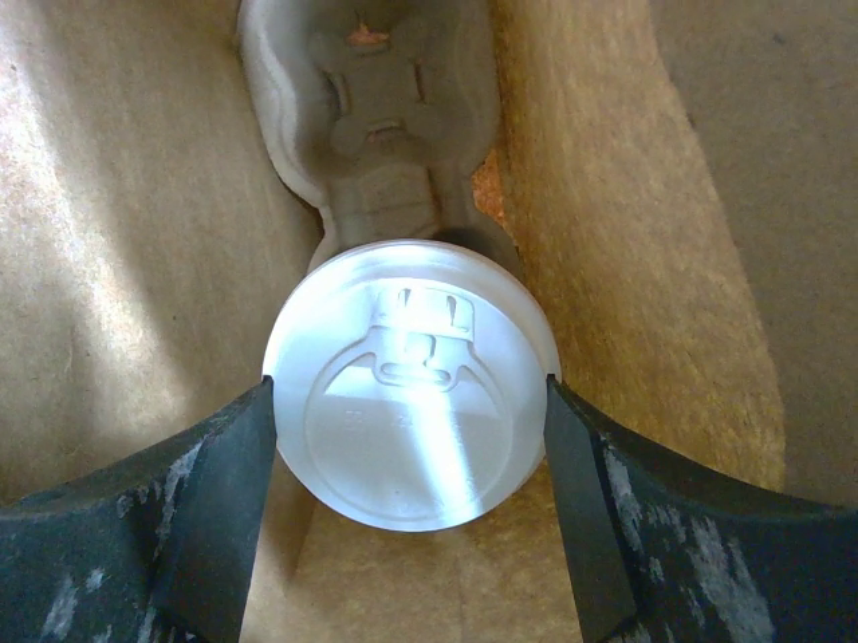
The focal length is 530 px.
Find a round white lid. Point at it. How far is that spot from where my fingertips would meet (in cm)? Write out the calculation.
Where the fingertips would meet: at (411, 394), depth: about 14.9 cm
Round white lid: at (412, 354), depth: about 14.3 cm
Forward = object depth - fingertip depth = 14.3 - 14.9 = -0.6 cm
Right of the fingertips: about 0.1 cm
Down from the fingertips: about -1.2 cm
Total distance = sqrt(forward^2 + right^2 + down^2) = sqrt((-0.6)^2 + 0.1^2 + (-1.2)^2) = 1.3 cm
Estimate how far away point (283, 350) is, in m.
0.142
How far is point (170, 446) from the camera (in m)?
0.098
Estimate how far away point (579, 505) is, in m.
0.107
